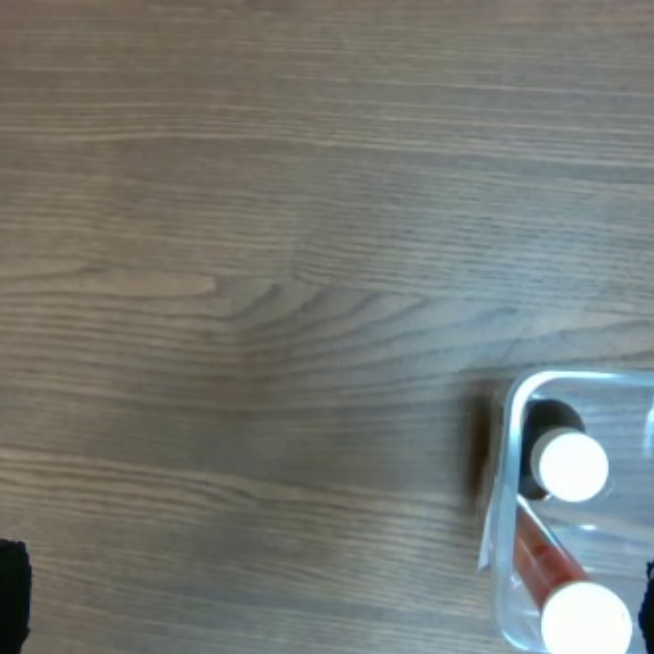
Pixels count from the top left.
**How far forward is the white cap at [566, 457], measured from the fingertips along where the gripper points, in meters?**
The white cap at [566, 457]: 0.158 meters.

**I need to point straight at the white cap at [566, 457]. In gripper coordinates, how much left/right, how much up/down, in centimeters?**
Move 10.0 centimeters right and 9.1 centimeters down.

